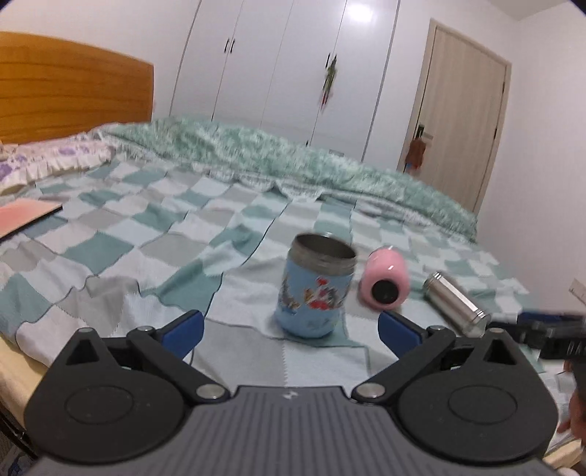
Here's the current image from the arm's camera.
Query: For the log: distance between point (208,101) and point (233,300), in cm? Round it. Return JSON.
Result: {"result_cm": 215}
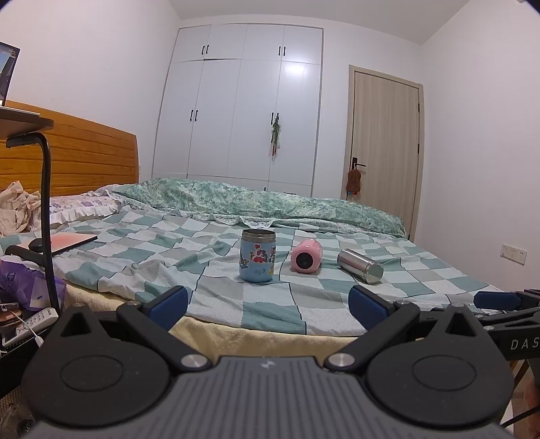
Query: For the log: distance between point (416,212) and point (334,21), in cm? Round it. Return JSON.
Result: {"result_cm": 237}
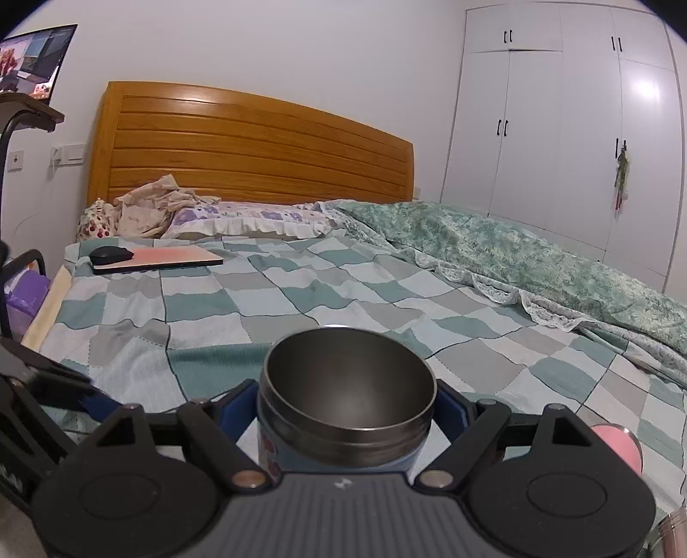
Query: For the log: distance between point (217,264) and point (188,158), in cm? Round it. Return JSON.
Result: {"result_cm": 75}
